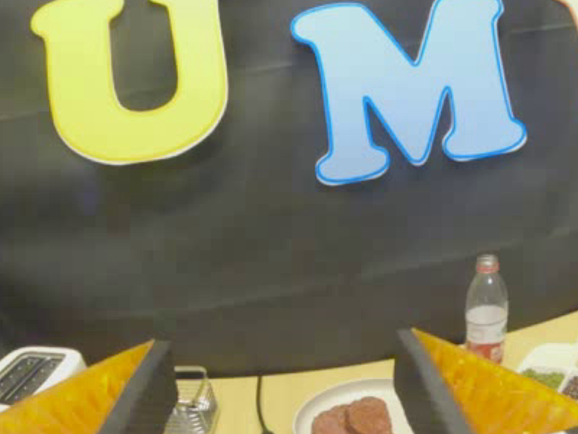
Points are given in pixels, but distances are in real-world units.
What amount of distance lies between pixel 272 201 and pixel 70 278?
0.40 m

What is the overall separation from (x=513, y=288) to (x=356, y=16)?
2.002 ft

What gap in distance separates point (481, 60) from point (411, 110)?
163 mm

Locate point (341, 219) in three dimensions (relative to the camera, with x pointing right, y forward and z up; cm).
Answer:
(8.5, 73.9, -0.5)

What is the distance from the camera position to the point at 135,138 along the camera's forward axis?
0.71 metres

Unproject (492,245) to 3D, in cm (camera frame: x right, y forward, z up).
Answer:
(35.1, 75.0, -6.7)

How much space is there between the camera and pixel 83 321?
0.79 m

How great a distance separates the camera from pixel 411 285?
77.4cm

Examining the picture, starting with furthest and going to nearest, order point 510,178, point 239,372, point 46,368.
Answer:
point 239,372, point 510,178, point 46,368

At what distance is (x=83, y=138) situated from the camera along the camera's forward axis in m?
0.70

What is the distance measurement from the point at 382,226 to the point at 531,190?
0.28 metres

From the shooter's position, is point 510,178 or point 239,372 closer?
point 510,178

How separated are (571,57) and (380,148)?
415mm

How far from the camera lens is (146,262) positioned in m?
0.75

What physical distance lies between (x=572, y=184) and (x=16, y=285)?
3.439 feet

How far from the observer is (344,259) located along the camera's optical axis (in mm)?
758

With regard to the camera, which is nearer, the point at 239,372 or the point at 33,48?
the point at 33,48

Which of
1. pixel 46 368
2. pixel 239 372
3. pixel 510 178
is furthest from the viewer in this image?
pixel 239 372

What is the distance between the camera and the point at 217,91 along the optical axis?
2.281 feet

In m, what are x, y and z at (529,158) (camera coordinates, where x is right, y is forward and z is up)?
(0.413, 0.709, 0.097)

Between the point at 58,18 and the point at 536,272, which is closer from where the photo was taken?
the point at 58,18

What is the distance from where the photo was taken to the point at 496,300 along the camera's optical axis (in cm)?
62.1

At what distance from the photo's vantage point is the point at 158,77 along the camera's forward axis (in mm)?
707
